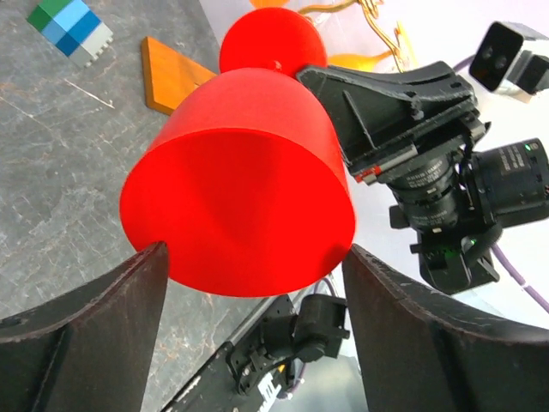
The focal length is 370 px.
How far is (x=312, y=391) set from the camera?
2.217 feet

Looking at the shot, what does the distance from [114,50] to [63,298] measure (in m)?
0.540

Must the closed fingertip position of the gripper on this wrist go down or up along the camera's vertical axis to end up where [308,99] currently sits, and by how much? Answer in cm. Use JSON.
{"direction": "up", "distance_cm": 6.2}

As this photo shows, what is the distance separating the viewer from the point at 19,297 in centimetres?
34.1

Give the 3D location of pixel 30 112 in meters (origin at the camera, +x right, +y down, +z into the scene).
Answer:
(-0.273, -0.105, 0.402)

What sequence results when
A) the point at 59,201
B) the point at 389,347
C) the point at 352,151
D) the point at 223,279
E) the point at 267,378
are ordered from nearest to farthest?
the point at 389,347, the point at 223,279, the point at 352,151, the point at 59,201, the point at 267,378

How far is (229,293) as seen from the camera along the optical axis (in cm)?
15.8

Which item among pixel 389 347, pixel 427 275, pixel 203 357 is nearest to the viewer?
pixel 389 347

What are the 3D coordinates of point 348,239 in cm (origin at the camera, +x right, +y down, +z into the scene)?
(2.7, 1.2, 13.6)

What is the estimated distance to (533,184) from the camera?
29.8 cm

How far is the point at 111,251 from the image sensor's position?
1.429 ft

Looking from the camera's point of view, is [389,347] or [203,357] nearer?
[389,347]

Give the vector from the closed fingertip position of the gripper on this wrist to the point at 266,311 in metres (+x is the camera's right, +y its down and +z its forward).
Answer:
(-0.007, 0.159, 0.479)

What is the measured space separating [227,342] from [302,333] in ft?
0.368

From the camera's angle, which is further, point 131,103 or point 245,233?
point 131,103

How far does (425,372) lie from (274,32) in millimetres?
220

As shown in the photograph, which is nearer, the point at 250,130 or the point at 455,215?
the point at 250,130

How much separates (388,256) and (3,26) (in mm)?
748

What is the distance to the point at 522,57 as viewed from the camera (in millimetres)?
258

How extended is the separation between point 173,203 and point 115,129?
415mm

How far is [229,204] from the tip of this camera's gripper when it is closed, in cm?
2.8

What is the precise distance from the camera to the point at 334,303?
54.8cm

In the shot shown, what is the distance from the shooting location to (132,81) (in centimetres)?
54.4

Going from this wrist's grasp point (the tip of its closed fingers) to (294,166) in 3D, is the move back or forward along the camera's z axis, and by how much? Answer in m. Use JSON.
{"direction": "back", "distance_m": 0.029}

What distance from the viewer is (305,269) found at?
148 millimetres

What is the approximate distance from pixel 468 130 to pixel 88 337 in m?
0.268

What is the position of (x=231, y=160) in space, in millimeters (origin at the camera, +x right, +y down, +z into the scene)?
(-14, -15, 119)
